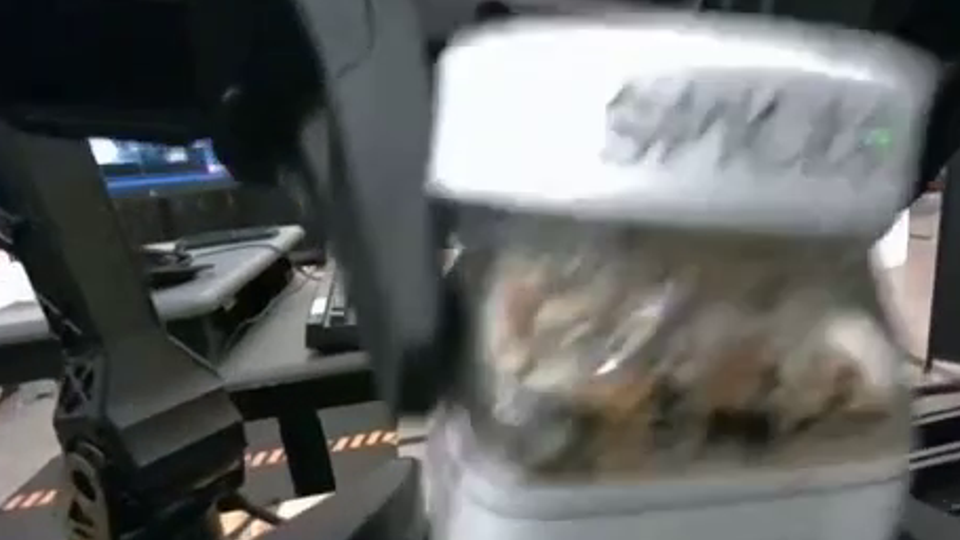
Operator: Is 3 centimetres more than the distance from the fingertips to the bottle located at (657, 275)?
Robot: no
